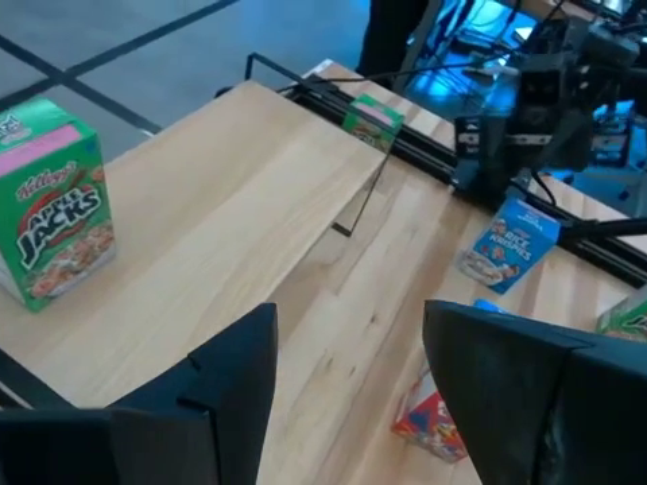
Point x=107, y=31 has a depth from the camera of 2.234 meters.
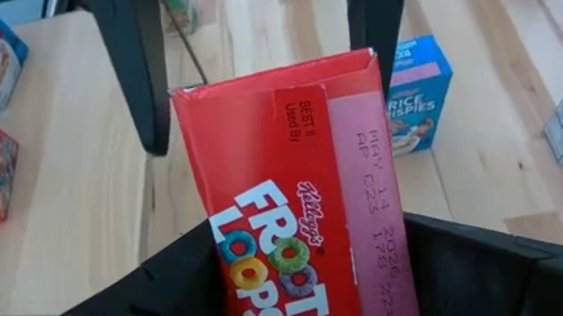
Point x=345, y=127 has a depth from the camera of 0.084 meters.
